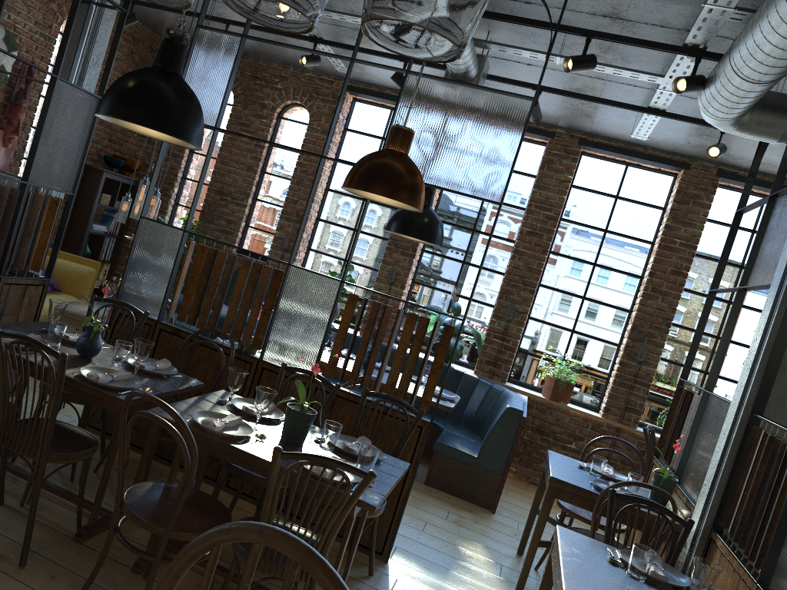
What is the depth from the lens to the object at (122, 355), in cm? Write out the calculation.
Edges: (124, 340), (118, 367)
Real size across the view ≈ 13.7 cm
Size in the image = √((124 − 118)² + (367 − 340)²) = 28 px
Focal length ≈ 680 px
Depth = focal length × real size / size in the image = 680 × 13.7 / 28 = 332.7 cm
